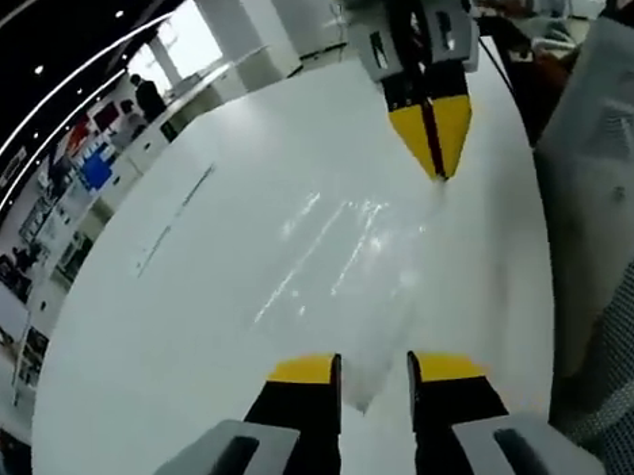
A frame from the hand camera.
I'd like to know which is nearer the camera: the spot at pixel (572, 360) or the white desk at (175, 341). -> The spot at pixel (572, 360)
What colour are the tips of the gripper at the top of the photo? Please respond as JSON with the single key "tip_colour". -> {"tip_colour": "yellow"}
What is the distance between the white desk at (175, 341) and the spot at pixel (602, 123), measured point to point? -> About 0.478 meters
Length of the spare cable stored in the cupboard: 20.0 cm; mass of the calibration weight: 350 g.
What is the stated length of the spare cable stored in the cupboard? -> The stated length of the spare cable is 20.0 cm.
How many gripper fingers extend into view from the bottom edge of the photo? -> Two fingers
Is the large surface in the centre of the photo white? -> Yes, it is white.
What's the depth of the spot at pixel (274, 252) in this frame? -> About 0.316 meters
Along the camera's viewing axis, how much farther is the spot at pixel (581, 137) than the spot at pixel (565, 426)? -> About 0.055 meters
